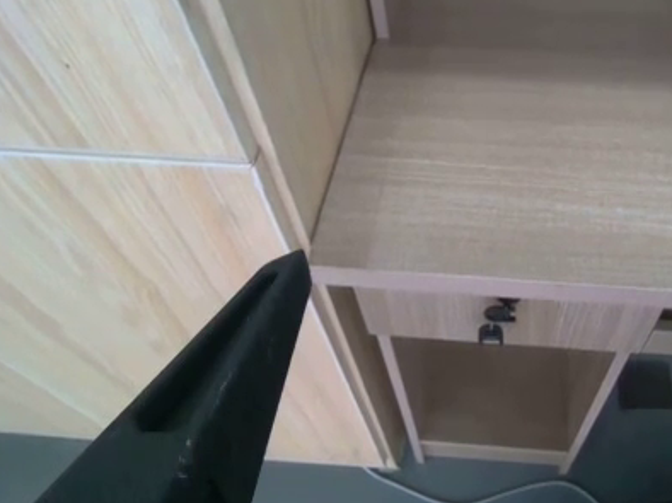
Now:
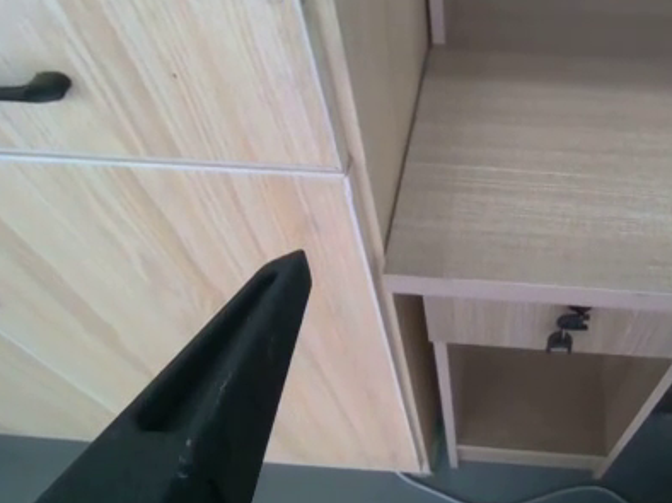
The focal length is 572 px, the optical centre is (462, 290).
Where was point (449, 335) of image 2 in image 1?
[387, 327]
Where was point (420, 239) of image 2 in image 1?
[347, 231]
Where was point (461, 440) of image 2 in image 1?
[424, 436]
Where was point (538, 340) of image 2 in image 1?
[470, 332]
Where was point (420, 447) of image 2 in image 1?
[381, 442]
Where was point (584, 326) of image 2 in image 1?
[511, 318]
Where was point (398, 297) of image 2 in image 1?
[331, 289]
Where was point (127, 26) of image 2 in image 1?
[9, 15]
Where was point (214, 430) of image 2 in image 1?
on the gripper
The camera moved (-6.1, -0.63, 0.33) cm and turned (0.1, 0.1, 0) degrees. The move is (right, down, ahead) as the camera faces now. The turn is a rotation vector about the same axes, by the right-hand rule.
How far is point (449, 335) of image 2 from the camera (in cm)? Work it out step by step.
Match in image 1: (387, 327)
Lens distortion: small
Without the rotation = (387, 327) rotated by (-0.1, -0.1, 0) degrees = (386, 328)
Parallax in x = 386 - 449 = -63 px
Pixels from centre = 386 - 462 = -76 px
Depth = (focal length * move right - pixels from centre * move ahead) / parallax = (572 * (-6.1) - (-76) * 0.33) / (-63) = (-3489.2 - (-25.08)) / (-63) = -3464.12 / (-63) = 55.0 cm
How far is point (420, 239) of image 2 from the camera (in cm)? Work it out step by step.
Match in image 1: (347, 231)
Lens distortion: small
Without the rotation = (347, 231) rotated by (-0.1, -0.1, 0) degrees = (346, 232)
Parallax in x = 346 - 420 = -74 px
Pixels from centre = 346 - 462 = -116 px
Depth = (focal length * move right - pixels from centre * move ahead) / parallax = (572 * (-6.1) - (-116) * 0.33) / (-74) = (-3489.2 - (-38.28)) / (-74) = -3450.92 / (-74) = 46.6 cm
